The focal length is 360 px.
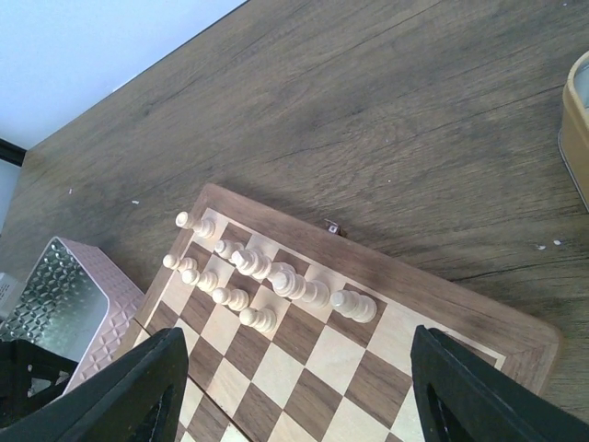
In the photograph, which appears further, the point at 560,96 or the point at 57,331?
the point at 57,331

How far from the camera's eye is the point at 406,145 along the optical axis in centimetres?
27.1

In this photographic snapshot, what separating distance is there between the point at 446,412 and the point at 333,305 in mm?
108

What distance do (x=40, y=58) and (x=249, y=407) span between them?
622 mm

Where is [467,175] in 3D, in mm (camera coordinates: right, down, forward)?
(117, -30, 239)

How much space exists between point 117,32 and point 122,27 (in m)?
0.015

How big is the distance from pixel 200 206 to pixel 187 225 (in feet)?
0.150

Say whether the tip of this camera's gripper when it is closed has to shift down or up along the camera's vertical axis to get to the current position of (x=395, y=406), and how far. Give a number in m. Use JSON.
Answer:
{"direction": "down", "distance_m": 0.066}

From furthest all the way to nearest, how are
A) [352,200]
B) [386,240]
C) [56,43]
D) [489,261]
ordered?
[56,43] > [352,200] > [386,240] > [489,261]

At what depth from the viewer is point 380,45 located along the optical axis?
12.54 inches

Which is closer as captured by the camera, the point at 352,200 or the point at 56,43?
the point at 352,200

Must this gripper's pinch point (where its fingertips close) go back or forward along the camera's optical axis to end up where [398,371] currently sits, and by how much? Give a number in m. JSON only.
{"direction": "forward", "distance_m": 0.103}

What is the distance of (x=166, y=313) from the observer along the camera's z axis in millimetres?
309

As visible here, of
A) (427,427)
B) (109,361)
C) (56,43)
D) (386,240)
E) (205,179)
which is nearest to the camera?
(427,427)

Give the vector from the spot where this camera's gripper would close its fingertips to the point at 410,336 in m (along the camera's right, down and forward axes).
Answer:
(0.065, 0.030, 0.106)

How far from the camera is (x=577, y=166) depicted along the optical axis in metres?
0.193

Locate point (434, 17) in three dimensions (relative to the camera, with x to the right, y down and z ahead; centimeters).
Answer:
(11.9, -17.0, 29.7)

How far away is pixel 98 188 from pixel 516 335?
0.518 metres

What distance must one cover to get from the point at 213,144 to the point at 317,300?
0.240 m

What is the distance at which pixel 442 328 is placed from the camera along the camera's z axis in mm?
194

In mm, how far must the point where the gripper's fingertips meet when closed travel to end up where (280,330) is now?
156

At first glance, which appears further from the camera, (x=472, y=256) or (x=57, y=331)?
(x=57, y=331)

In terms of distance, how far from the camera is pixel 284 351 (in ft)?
0.782

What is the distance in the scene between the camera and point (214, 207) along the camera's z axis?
0.323 meters

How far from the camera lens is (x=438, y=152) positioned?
25.6 cm

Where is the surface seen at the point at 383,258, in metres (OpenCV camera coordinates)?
(0.057, 0.023, 0.225)

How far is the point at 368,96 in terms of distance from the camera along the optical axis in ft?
1.003
